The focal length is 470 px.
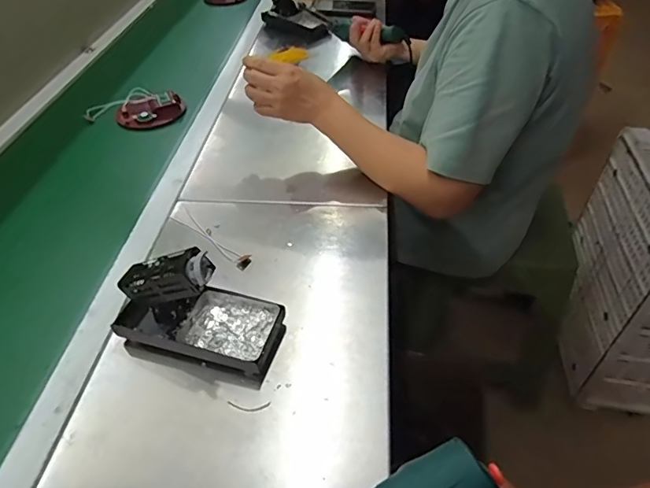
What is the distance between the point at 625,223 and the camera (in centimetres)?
100.4

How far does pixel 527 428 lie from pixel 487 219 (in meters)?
0.69

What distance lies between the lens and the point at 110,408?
0.45m

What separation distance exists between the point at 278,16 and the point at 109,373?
3.125 ft

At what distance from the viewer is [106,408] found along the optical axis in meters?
0.45

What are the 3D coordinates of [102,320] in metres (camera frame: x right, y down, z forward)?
(-0.244, 0.084, 0.514)

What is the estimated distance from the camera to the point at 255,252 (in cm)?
59.1

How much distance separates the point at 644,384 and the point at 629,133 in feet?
1.89

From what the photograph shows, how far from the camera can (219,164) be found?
2.442 ft

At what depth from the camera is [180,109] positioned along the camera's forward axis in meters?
0.86

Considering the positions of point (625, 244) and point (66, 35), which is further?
point (66, 35)

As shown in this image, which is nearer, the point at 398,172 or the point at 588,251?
the point at 398,172

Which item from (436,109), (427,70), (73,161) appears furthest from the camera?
(73,161)

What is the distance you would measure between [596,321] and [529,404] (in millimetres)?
276

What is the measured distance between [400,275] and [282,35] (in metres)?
0.65

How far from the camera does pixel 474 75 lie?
0.56m

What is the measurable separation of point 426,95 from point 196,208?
0.38 metres

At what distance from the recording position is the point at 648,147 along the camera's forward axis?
1009 millimetres

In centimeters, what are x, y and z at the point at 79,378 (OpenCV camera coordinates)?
(-24.5, 13.5, 46.8)

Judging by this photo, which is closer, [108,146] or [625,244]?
[108,146]

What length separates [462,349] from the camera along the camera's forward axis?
46.69 inches

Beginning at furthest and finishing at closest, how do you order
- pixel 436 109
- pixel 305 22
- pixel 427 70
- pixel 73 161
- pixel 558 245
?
1. pixel 305 22
2. pixel 558 245
3. pixel 73 161
4. pixel 427 70
5. pixel 436 109

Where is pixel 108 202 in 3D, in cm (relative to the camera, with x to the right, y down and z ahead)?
(-39.6, -7.6, 85.7)
